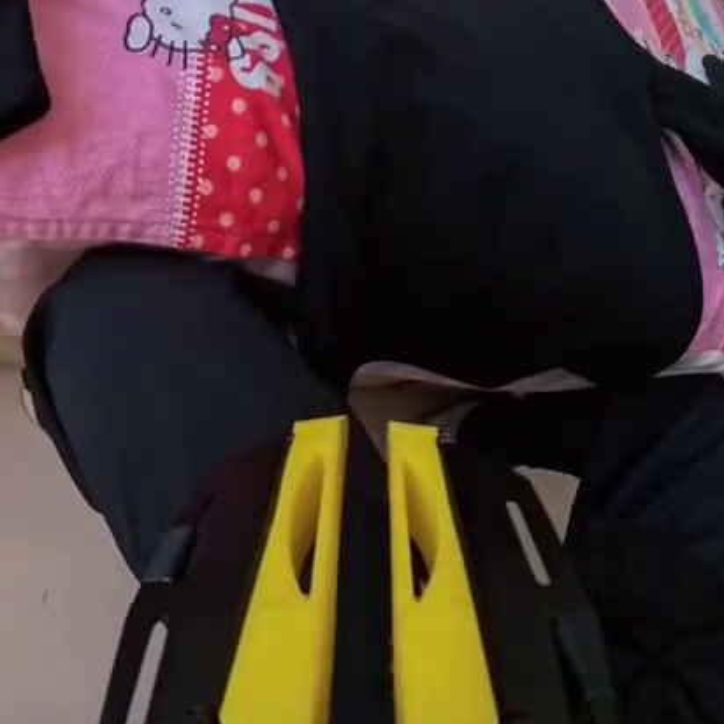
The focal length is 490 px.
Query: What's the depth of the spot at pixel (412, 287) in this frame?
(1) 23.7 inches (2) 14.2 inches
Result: 2
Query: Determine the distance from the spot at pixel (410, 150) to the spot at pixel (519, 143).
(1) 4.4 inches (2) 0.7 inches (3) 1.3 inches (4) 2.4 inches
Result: 1
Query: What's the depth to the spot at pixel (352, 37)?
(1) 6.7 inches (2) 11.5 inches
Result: 2
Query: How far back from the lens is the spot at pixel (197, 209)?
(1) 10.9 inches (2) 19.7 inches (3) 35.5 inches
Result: 1
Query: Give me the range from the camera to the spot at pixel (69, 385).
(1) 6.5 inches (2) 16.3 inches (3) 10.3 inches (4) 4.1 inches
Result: 3
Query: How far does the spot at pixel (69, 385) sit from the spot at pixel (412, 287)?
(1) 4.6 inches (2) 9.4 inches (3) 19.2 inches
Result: 2
